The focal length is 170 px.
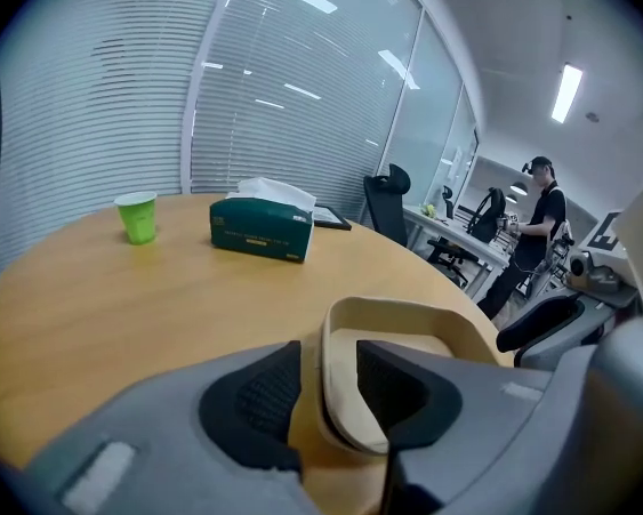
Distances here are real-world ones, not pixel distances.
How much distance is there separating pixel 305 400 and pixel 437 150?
2155 millimetres

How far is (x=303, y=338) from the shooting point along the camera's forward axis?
168mm

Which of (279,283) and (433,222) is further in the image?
(433,222)

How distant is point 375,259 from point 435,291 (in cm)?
14.5

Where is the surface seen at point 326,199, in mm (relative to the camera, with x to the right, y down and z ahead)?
(26, -340, 974)

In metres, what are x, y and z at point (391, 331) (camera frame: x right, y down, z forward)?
(0.066, 0.071, 0.150)

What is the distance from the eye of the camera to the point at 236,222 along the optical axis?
0.242 metres

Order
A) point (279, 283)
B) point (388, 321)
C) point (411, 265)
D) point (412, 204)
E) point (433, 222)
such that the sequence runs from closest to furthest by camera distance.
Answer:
point (388, 321) < point (279, 283) < point (411, 265) < point (433, 222) < point (412, 204)

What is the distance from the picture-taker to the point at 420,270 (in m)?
0.384

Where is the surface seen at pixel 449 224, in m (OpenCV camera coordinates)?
(1.114, -0.293, 1.283)

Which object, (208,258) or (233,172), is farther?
(233,172)

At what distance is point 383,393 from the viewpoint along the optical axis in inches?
2.58

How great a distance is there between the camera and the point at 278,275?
246 millimetres

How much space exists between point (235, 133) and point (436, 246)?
1344mm

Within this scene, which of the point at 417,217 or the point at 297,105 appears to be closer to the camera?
the point at 297,105

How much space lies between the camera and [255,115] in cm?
53.5

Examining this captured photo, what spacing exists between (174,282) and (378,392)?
0.242m

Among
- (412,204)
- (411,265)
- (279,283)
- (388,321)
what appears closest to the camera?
(388,321)

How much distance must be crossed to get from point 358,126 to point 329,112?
21.0 centimetres

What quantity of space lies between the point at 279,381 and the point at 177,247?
28.5 cm

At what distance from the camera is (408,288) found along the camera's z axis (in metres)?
0.299

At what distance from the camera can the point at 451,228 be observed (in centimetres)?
111.9

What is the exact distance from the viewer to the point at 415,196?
1.587 meters
